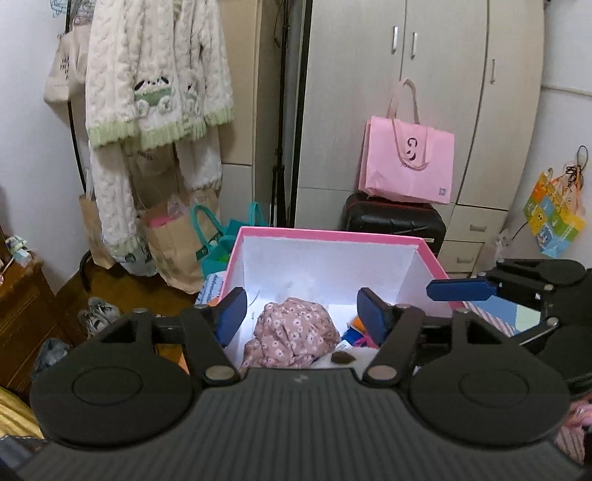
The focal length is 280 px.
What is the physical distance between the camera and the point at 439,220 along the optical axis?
85.7 cm

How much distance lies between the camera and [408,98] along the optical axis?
0.828 meters

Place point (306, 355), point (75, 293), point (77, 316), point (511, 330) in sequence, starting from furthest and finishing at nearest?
point (75, 293)
point (77, 316)
point (511, 330)
point (306, 355)

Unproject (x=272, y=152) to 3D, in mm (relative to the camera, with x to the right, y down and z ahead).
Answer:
(-117, -335, 1195)

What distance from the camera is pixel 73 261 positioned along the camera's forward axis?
978 mm

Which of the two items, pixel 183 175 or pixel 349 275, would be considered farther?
pixel 183 175

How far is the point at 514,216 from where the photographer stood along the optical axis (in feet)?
3.292

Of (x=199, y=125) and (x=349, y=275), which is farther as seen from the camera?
(x=199, y=125)

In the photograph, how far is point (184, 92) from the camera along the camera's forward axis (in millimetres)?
699

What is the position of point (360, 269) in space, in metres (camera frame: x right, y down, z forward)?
(0.070, 0.048, 0.307)

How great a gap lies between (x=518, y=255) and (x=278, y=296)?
1190 mm

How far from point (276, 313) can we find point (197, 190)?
909 mm

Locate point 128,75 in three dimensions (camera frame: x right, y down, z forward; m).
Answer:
(-0.391, -0.352, 0.473)

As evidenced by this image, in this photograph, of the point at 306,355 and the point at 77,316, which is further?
the point at 77,316

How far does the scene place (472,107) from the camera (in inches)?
32.14

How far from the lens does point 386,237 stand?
288mm

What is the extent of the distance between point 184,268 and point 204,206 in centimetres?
23.7

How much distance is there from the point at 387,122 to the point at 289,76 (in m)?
0.464

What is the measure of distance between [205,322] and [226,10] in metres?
1.105

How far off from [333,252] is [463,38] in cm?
98.0

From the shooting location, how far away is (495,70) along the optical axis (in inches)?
28.41

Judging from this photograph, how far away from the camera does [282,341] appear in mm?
192

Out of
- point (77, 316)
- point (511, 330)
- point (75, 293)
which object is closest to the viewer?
point (511, 330)
